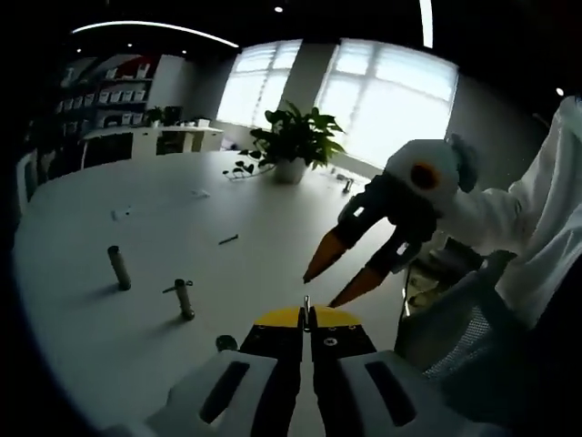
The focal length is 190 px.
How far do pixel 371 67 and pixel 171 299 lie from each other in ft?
9.949

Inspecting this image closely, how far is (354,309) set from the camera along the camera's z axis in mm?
294

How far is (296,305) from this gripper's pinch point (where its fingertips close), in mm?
175

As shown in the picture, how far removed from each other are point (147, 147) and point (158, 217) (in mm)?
2694

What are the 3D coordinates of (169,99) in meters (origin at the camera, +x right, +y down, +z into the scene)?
(-3.608, -3.311, 3.439)

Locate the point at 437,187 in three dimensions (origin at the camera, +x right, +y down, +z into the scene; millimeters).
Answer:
(112, -30, 130)

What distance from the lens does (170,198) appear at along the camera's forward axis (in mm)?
440

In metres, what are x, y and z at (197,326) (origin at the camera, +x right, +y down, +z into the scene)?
(-0.134, 0.131, 0.191)

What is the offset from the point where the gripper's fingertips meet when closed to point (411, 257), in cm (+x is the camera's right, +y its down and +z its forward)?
(9.7, -2.6, 4.3)

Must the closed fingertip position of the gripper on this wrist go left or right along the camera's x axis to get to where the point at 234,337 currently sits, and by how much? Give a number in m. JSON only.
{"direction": "left", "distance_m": 0.090}

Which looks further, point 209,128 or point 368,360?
point 209,128

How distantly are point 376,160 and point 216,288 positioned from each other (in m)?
2.436

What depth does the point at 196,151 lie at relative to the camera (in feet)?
9.392

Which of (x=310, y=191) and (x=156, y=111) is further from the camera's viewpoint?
(x=156, y=111)

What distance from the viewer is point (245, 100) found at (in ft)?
10.358

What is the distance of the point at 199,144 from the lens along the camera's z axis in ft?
9.134

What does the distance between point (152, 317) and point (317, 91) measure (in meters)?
2.982

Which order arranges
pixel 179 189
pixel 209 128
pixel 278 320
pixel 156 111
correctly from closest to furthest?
pixel 278 320, pixel 179 189, pixel 156 111, pixel 209 128

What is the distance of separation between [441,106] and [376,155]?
1.178m

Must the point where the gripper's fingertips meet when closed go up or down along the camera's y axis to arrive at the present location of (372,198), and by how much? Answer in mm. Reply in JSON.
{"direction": "up", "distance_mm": 83}

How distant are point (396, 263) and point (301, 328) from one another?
0.111 meters

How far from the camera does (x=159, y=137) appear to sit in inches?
120.72

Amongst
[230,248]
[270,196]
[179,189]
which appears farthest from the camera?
[270,196]

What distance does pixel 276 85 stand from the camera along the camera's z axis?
2747 millimetres

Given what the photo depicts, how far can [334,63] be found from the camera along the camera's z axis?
83.90 inches

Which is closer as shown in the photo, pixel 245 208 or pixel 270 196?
pixel 245 208

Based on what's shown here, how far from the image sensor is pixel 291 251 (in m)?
0.401
